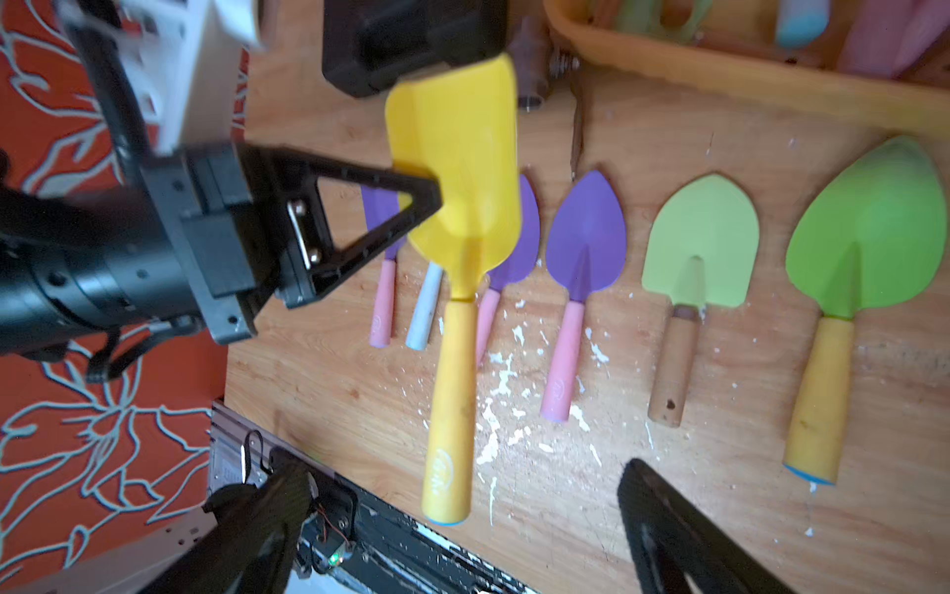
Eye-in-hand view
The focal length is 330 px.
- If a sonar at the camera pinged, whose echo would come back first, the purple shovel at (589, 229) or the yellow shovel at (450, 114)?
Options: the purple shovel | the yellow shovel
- the yellow shovel
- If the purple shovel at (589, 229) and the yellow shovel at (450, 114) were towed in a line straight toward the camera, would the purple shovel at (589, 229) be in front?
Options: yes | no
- no
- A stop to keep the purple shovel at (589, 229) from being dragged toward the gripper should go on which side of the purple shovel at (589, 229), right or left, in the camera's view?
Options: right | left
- left
